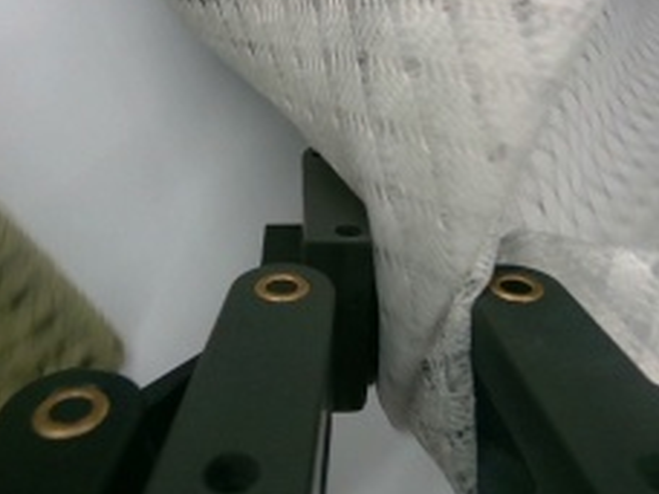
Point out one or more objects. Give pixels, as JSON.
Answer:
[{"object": "mesh", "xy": [463, 47]}]

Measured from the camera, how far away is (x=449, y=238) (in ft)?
0.266

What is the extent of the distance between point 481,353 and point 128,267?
0.356 feet

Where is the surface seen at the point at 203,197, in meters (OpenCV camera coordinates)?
(-0.034, -0.013, 0.168)

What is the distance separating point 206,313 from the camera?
5.97 inches

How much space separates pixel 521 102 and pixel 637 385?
37 mm

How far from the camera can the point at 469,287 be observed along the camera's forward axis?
0.079 meters

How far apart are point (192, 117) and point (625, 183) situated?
0.121 meters

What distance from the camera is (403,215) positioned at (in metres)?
0.085

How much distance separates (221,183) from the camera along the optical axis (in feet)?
0.556

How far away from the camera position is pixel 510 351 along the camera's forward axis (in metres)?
0.066

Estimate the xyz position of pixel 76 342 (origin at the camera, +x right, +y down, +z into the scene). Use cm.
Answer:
(-4.9, 1.9, 12.3)

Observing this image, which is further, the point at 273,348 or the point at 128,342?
the point at 128,342

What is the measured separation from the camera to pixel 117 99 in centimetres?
18.4

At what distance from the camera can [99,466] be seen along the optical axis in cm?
5.4

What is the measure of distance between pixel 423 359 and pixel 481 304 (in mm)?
13

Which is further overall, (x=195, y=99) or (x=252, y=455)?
(x=195, y=99)

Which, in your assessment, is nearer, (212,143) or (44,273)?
(44,273)
